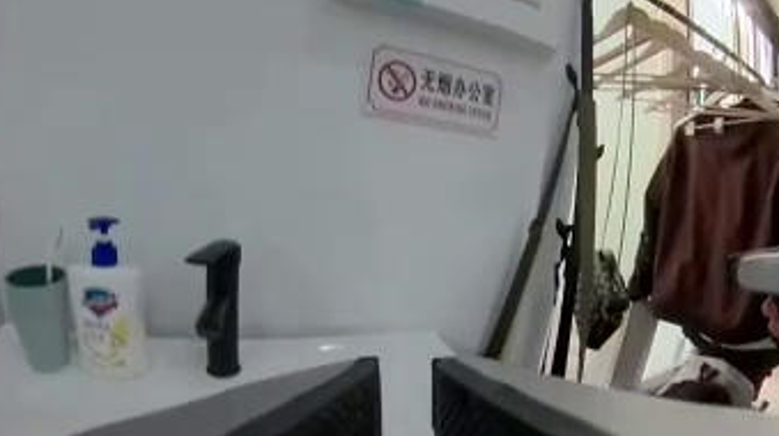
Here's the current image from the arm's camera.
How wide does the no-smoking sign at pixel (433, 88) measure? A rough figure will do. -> About 5 inches
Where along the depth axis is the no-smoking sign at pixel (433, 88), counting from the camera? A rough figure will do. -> About 23 inches
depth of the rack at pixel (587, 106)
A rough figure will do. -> About 23 inches
